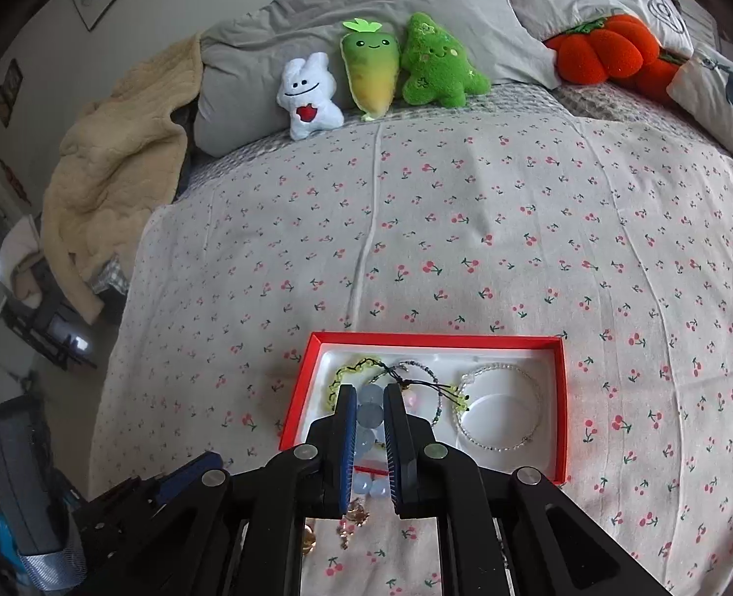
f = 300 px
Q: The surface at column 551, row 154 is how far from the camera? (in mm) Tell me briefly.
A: The surface at column 551, row 154 is at a depth of 290 mm.
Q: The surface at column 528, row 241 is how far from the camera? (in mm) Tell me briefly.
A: The surface at column 528, row 241 is at a depth of 265 mm.
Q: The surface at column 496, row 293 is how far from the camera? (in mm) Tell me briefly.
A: The surface at column 496, row 293 is at a depth of 239 mm.
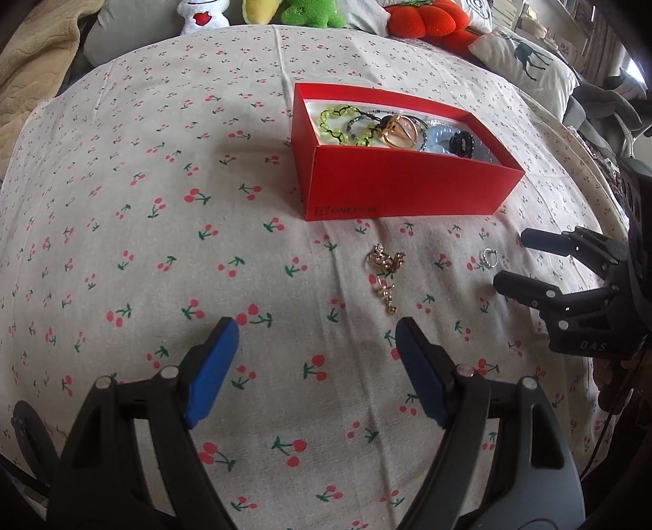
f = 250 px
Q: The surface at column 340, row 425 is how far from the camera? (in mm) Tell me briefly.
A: The surface at column 340, row 425 is at a depth of 96 mm.
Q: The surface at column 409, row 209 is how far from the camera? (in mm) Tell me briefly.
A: The surface at column 409, row 209 is at a depth of 163 mm.
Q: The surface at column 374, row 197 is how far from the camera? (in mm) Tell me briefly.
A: The surface at column 374, row 197 is at a depth of 148 mm.
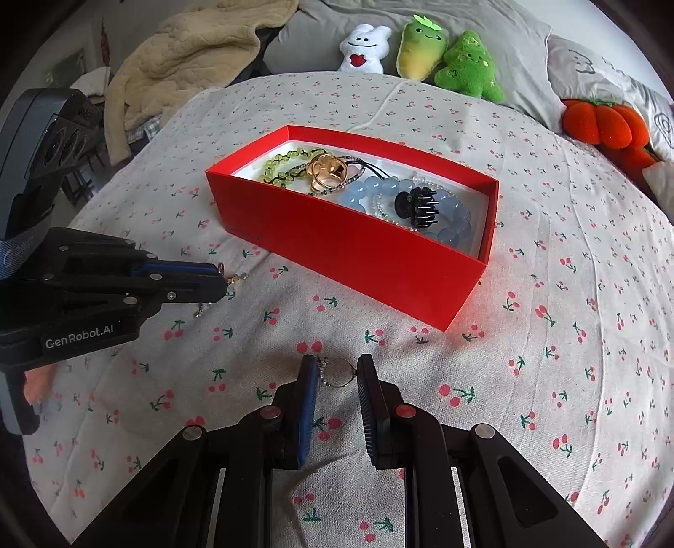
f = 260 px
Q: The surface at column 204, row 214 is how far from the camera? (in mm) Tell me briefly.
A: The surface at column 204, row 214 is at a depth of 194 mm.
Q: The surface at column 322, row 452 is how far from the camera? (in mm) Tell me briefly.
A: The surface at column 322, row 452 is at a depth of 102 mm.
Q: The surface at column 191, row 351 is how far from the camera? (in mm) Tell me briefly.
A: The surface at column 191, row 351 is at a depth of 132 mm.
